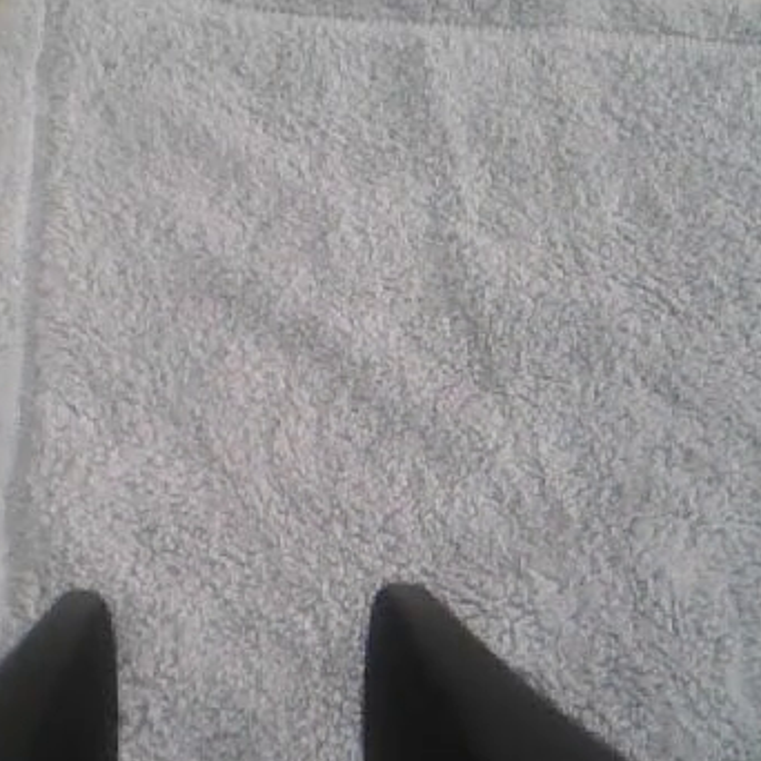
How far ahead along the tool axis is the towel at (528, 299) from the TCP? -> 17.4 centimetres or so.
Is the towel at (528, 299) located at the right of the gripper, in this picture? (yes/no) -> Yes
